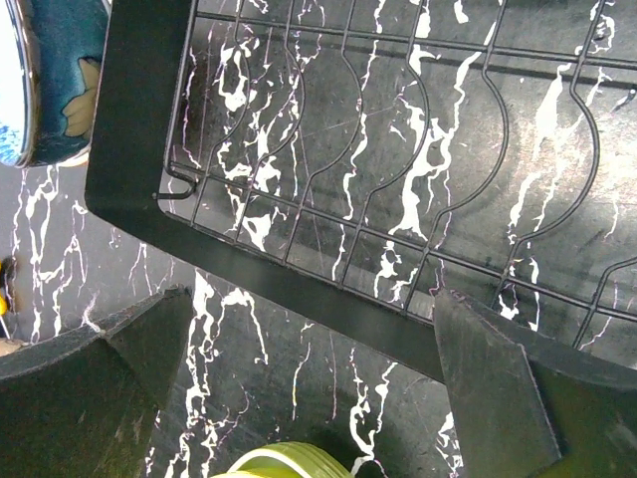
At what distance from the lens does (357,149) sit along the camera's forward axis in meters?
0.24

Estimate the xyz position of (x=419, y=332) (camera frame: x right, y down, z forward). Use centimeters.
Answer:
(5.1, 4.7, 21.7)

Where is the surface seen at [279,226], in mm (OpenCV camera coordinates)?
(-24, -8, 268)

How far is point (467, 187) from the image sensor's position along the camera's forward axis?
0.21 meters

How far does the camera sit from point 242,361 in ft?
0.95

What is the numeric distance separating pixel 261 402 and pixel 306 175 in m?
0.15

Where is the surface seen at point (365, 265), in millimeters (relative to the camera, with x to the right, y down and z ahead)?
(27, 15, 241)

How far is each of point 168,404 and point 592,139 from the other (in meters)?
0.32

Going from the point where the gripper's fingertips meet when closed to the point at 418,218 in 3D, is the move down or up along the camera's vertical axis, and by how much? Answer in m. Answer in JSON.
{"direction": "up", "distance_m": 0.030}

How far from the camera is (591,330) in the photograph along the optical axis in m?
0.19

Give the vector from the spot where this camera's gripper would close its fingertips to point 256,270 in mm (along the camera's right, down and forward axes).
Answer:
(-32, -1, 100)

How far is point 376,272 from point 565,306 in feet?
0.31

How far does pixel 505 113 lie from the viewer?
0.653 feet

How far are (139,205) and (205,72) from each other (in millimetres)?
98

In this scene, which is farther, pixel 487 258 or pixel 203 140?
pixel 203 140

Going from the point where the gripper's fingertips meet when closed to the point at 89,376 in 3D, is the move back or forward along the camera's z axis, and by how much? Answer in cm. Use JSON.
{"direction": "back", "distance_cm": 6.1}

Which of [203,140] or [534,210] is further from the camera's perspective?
[203,140]

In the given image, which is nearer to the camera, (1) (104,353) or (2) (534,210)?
(1) (104,353)

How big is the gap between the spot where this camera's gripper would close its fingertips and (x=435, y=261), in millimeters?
96

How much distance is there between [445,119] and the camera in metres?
0.21

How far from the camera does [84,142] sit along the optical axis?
246 mm

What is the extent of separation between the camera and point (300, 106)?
10.01 inches

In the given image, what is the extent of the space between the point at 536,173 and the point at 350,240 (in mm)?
101

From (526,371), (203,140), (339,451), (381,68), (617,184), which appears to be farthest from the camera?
(203,140)

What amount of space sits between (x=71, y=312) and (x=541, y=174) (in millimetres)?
385

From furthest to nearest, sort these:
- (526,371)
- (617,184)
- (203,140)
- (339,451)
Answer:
(203,140) > (339,451) > (617,184) > (526,371)

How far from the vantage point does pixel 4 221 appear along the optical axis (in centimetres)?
42.9
